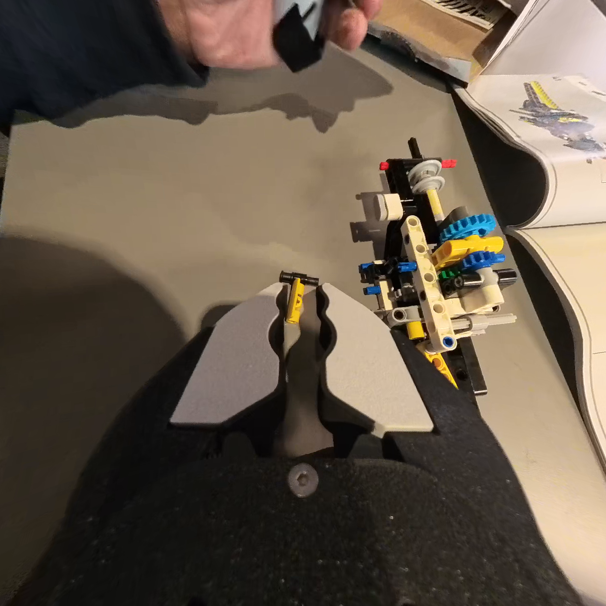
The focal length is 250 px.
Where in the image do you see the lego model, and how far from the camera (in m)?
(432, 262), 0.128 m

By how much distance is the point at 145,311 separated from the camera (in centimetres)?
15.1

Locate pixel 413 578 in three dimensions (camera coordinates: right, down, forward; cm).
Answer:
(1.7, 4.2, 3.9)

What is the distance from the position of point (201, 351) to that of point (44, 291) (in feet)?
0.46

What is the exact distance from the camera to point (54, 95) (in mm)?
176

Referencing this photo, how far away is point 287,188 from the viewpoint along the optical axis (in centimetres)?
18.4

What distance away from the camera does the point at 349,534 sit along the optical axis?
0.141ft

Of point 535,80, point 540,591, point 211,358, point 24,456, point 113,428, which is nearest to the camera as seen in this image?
point 540,591

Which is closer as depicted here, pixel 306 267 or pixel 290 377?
pixel 290 377

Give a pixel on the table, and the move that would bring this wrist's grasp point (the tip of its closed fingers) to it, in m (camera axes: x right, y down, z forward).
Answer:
[196, 203], offset (-0.073, -0.060, 0.032)

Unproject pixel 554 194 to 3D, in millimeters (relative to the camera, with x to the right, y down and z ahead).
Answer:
(151, -65, 153)

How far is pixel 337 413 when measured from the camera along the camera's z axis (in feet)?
0.23

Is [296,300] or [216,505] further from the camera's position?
[296,300]

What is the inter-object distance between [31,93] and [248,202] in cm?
16.5

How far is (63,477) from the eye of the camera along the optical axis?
124 millimetres

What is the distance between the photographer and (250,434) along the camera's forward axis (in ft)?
0.23

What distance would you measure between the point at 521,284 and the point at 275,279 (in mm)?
165

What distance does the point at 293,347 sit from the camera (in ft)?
0.49

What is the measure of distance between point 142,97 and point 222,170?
0.10m
